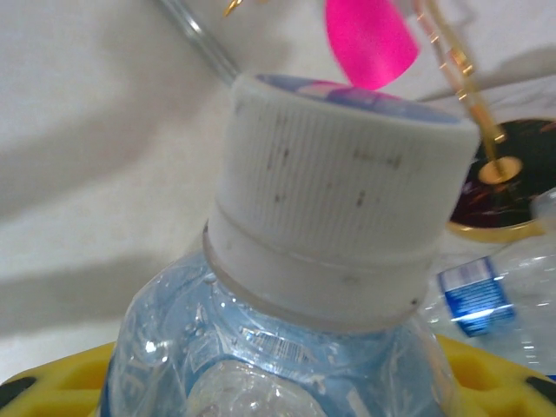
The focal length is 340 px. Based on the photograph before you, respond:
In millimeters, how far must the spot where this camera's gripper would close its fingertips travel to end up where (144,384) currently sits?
40

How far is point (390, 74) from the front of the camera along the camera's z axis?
0.36 metres

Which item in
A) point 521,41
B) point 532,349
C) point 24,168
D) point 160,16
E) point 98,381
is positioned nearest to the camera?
point 98,381

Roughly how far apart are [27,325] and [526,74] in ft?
2.72

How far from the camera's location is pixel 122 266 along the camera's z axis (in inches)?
25.41

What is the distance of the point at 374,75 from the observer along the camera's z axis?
36.4cm

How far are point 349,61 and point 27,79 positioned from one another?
51.0cm

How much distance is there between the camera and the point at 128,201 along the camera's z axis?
2.124 ft

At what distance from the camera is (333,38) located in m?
0.36

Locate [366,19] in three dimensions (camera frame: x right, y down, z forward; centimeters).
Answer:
(8.6, -18.8, 33.2)

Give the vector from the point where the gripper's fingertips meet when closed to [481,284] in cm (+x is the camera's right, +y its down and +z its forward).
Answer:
(15.5, 2.0, 16.6)

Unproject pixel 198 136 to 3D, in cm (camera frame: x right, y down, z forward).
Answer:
(-16.9, -15.9, 72.7)

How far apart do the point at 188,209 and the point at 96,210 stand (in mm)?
177

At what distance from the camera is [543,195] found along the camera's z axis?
0.27 m

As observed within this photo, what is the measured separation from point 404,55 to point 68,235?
0.58m

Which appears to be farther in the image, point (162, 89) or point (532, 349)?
point (162, 89)

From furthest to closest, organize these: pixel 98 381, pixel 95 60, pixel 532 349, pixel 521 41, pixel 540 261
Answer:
pixel 95 60 → pixel 521 41 → pixel 540 261 → pixel 532 349 → pixel 98 381

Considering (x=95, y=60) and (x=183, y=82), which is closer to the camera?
(x=95, y=60)

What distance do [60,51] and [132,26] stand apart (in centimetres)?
13.8

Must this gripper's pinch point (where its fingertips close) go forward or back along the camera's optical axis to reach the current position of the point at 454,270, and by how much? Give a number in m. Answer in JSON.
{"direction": "forward", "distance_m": 0.190}

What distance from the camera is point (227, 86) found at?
0.76 m

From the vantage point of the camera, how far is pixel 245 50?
2.227 ft

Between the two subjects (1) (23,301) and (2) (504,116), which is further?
(1) (23,301)

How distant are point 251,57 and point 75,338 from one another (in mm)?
624

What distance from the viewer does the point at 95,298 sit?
2.036ft

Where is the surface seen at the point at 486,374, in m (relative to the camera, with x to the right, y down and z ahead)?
(0.040, 0.031, 0.065)

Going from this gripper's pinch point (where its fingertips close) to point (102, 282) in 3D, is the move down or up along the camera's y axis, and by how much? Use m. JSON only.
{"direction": "down", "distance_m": 0.095}
